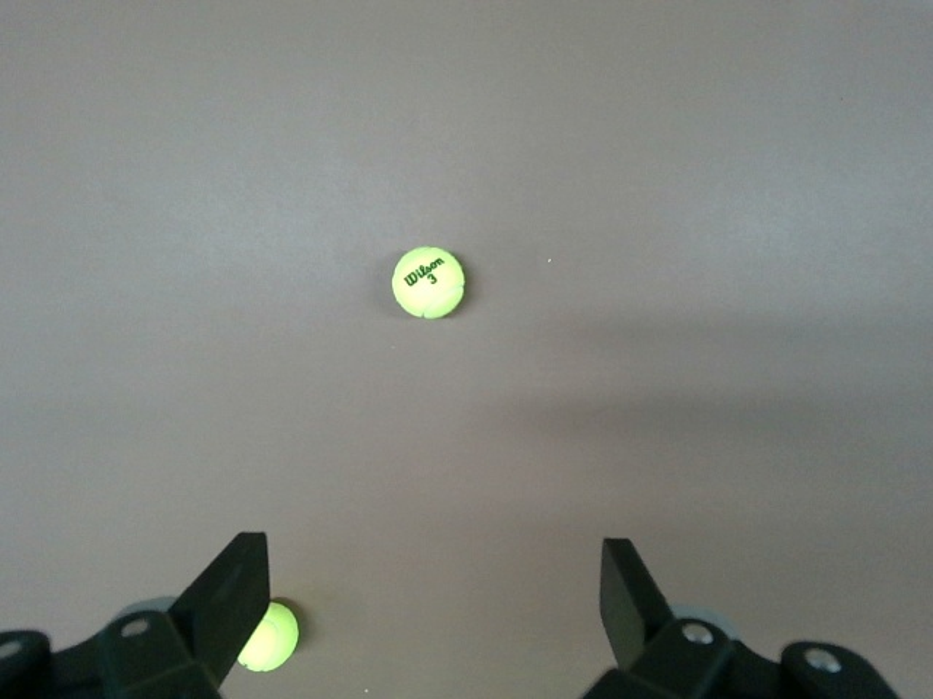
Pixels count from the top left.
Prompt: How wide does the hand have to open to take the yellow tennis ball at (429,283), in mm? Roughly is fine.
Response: Approx. 67 mm

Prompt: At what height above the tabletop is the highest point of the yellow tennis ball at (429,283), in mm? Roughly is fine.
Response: Approx. 62 mm

